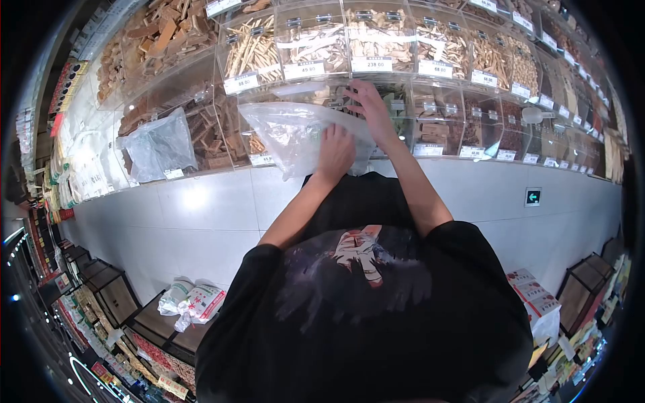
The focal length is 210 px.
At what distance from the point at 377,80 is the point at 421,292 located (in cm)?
53.8

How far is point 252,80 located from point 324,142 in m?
0.25

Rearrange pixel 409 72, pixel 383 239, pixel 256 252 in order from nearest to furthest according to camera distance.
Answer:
pixel 383 239, pixel 256 252, pixel 409 72

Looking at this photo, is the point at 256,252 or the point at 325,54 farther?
the point at 325,54

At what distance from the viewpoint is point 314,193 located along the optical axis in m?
0.45

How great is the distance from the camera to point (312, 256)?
317 mm

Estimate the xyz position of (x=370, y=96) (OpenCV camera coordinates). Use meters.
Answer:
(0.091, -0.198, 0.328)

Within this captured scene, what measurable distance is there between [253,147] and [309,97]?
0.23 metres

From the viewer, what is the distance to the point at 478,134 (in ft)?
1.95

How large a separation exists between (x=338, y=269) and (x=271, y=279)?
0.362 ft

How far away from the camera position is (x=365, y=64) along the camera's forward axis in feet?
1.35

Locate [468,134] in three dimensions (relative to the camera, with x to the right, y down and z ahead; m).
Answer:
(0.549, -0.266, 0.587)

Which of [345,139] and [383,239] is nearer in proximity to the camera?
[383,239]

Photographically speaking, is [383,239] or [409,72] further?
[409,72]

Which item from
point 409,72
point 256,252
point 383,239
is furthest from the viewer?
point 409,72

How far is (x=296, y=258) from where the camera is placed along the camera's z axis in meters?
0.32

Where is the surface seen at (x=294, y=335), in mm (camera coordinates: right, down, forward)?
(-28, 140, 194)

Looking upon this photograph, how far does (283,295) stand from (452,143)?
0.70m

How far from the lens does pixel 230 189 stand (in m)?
1.58

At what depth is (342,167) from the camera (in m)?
0.49

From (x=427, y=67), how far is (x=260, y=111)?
1.487 feet

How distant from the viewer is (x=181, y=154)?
59.7 centimetres

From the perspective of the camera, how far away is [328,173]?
46.1 centimetres
